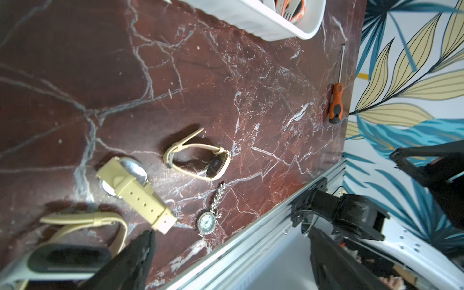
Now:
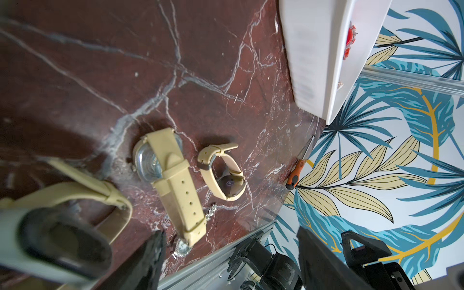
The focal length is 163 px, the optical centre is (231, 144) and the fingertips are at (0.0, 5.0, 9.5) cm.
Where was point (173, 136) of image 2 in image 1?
[117, 162]
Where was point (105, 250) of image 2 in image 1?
[104, 255]
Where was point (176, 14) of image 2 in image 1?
[53, 83]
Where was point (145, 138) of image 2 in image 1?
[97, 175]
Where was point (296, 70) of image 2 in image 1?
[221, 16]
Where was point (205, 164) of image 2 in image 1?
[168, 164]
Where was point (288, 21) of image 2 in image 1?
out of view
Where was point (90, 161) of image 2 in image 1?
[77, 205]
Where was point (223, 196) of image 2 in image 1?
[206, 178]
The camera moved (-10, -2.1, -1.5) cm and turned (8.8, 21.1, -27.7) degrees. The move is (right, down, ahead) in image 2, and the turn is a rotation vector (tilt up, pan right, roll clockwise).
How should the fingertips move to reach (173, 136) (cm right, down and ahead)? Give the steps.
In image 1: (117, 162)
Lens distortion: small
With the camera's turn undone = (117, 162) rotated by (-8.8, -21.1, 27.7) degrees = (-9, 101)
Shift in x = -9 - 173 = -182 px
Pixels from centre = -9 - 231 = -240 px
Depth = (focal length * move right - pixels from centre * move ahead) / shift = (163 * (-10) - (-240) * (-1.5)) / (-182) = (-1630 - 360) / (-182) = -1990 / (-182) = 10.9 cm
Right of the camera = (x - centre x) * depth / focal length = (173 - 231) * 10.9 / 163 = -3.9 cm
Down from the camera = (y - centre y) * depth / focal length = (136 - 144) * 10.9 / 163 = -0.5 cm
Offset = (right, down, depth) - fingertips = (-3.9, -0.5, 10.9) - (0.0, 5.0, 9.5) = (-3.9, -5.5, 1.4) cm
Between the fingers? no
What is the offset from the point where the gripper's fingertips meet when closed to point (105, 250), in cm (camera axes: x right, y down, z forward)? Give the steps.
In image 1: (104, 255)
Lens distortion: small
With the camera's turn undone = (104, 255) rotated by (-8.8, -21.1, 27.7) degrees = (-175, 231)
Shift in x = -175 - 105 = -280 px
Pixels from centre = -175 - 231 = -406 px
Depth = (focal length * move right - pixels from centre * move ahead) / shift = (163 * (-10) - (-406) * (-1.5)) / (-280) = (-1630 - 609) / (-280) = -2239 / (-280) = 8.0 cm
Right of the camera: about -6.2 cm
Down from the camera: about 4.9 cm
Offset = (right, down, depth) - fingertips = (-6.2, 4.9, 8.0) - (0.0, 5.0, 9.5) = (-6.2, -0.1, -1.5) cm
Between the fingers? no
